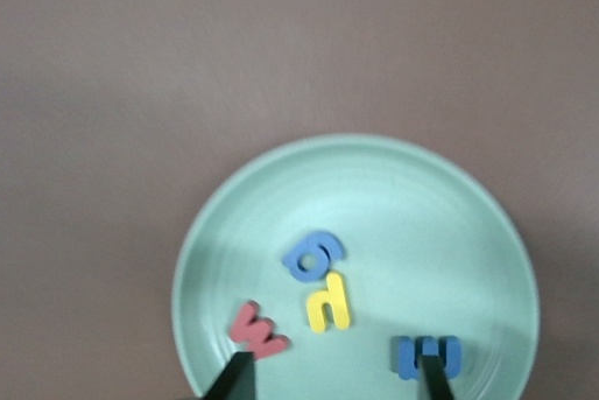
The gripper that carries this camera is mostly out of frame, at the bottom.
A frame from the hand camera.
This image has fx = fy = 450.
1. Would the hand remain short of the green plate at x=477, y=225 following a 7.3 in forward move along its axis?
no
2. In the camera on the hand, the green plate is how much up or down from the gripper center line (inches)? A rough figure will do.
up by 2 in
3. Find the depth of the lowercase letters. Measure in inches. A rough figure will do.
about 11 in
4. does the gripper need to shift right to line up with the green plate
yes
